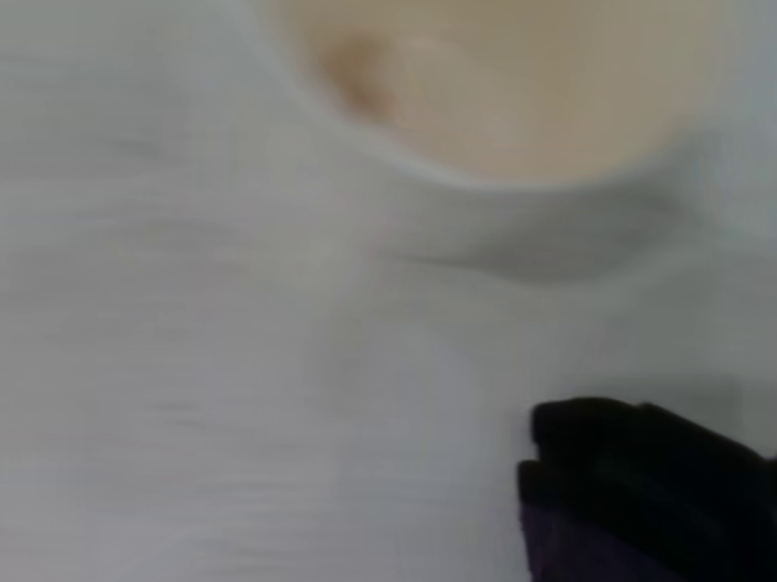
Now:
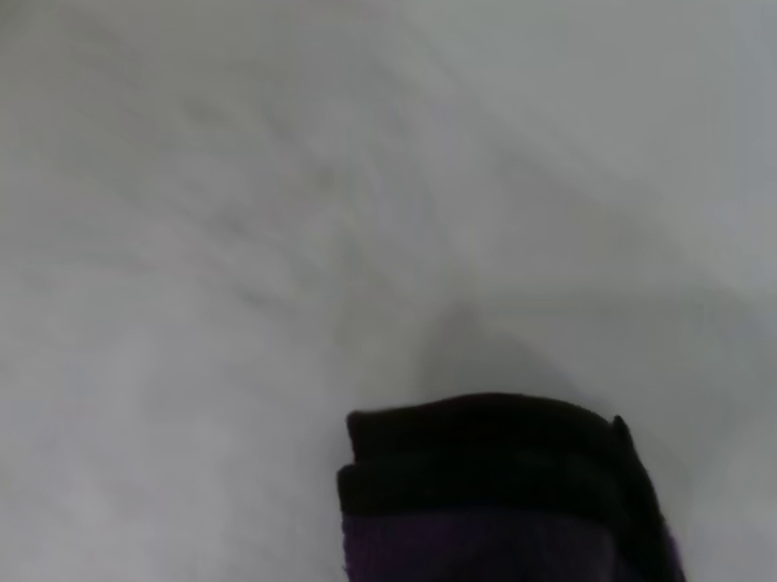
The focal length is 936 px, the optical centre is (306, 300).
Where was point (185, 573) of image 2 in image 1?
out of view
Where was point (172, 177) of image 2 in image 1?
out of view
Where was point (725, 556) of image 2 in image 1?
out of view
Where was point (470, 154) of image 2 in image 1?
out of view
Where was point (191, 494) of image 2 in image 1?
out of view
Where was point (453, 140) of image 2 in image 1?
out of view
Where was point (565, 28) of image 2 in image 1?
out of view
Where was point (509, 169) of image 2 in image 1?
out of view
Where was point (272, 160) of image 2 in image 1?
out of view
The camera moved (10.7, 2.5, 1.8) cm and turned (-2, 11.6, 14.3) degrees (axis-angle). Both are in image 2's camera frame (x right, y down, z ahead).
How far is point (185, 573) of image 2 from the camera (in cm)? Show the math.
Same point in image 1: out of view, so can't triangulate
Depth ≈ 21.8 cm
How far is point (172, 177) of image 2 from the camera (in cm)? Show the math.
Same point in image 1: out of view, so can't triangulate
Depth ≈ 22.6 cm
